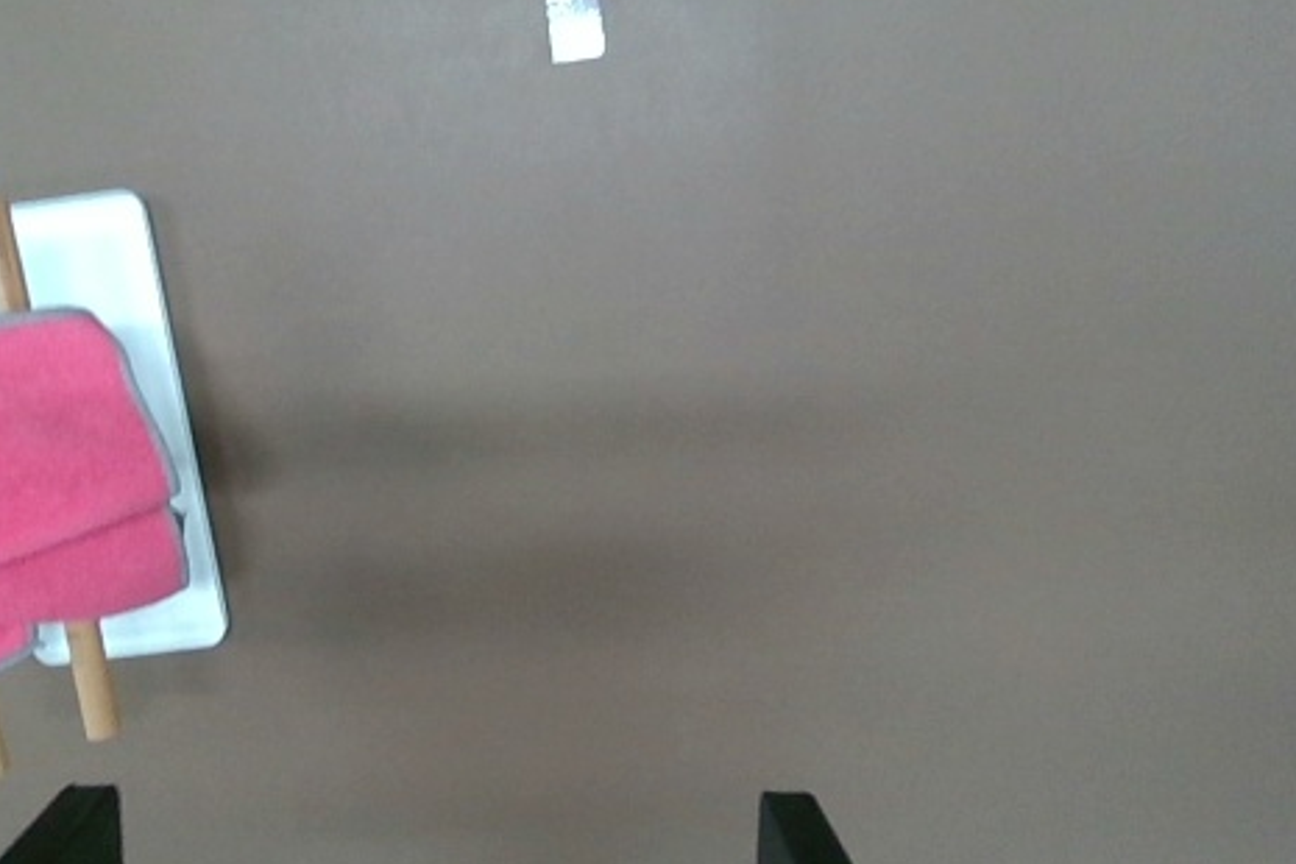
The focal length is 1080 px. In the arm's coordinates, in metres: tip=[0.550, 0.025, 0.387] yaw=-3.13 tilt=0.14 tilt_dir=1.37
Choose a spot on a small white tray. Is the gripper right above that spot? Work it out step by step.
Small white tray: at (87, 249)
Spot straight below the gripper: (516, 347)
Error right in the image: about -0.214 m
Error up in the image: about 0.053 m
Image right, in the arm's axes = (cos(yaw), sin(yaw)) = (cos(-3.13), sin(-3.13)) = (-1.000, -0.012)
Image up, in the arm's axes = (-sin(yaw), cos(yaw)) = (0.012, -1.000)
Move = error right * image right + error up * image up = -0.214 * (-1.000, -0.012) + 0.053 * (0.012, -1.000) = (0.215, -0.050) m
New position = tip + move = (0.550, 0.025) + (0.215, -0.050) = (0.765, -0.025) m
Distance to move = sqrt(0.215^2 + (-0.050)^2) = 0.221 m
Lined up (within 0.02 m)? 0.221 >= 0.02, so no
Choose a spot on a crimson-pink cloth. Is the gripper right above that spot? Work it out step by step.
Crimson-pink cloth: at (6, 425)
Spot straight below the gripper: (516, 347)
Error right in the image: about -0.201 m
Error up in the image: about -0.006 m
Image right, in the arm's axes = (cos(yaw), sin(yaw)) = (cos(-3.13), sin(-3.13)) = (-1.000, -0.012)
Image up, in the arm's axes = (-sin(yaw), cos(yaw)) = (0.012, -1.000)
Move = error right * image right + error up * image up = -0.201 * (-1.000, -0.012) + (-0.006) * (0.012, -1.000) = (0.201, 0.008) m
New position = tip + move = (0.550, 0.025) + (0.201, 0.008) = (0.751, 0.033) m
Distance to move = sqrt(0.201^2 + 0.008^2) = 0.201 m
Lined up (within 0.02 m)? 0.201 >= 0.02, so no
